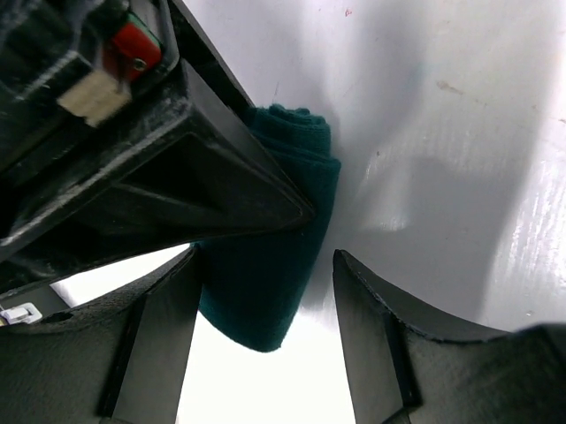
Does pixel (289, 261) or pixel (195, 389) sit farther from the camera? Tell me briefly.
Pixel (195, 389) is deeper.

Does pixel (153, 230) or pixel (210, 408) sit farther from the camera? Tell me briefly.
Pixel (210, 408) is deeper.

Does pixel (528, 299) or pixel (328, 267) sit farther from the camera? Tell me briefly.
Pixel (328, 267) is deeper.

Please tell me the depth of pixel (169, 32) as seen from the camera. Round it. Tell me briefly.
The camera is 7 cm from pixel (169, 32).

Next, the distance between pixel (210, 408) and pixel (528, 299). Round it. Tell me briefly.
My estimate is 20 cm.

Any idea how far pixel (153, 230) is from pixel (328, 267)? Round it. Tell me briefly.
Approximately 8 cm.

